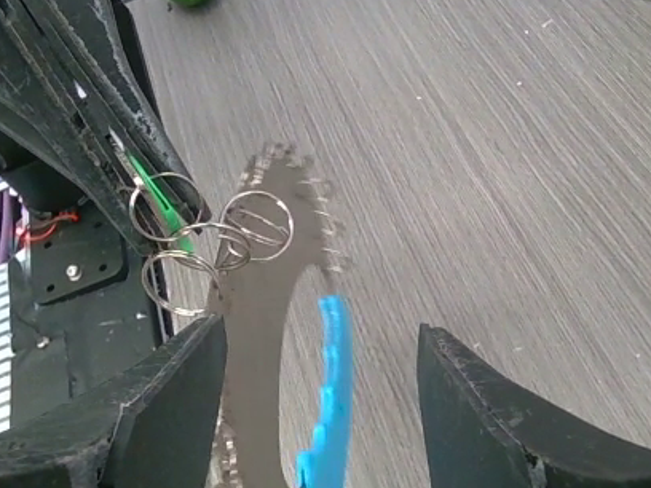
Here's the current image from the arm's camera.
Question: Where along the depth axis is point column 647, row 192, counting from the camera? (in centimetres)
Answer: 38.5 centimetres

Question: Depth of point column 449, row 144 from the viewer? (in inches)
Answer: 17.3 inches

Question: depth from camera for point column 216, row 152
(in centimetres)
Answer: 48.8 centimetres

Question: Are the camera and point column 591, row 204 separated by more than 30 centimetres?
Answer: Yes

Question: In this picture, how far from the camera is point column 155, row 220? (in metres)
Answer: 0.160 metres

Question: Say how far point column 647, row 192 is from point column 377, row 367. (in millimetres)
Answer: 200 millimetres

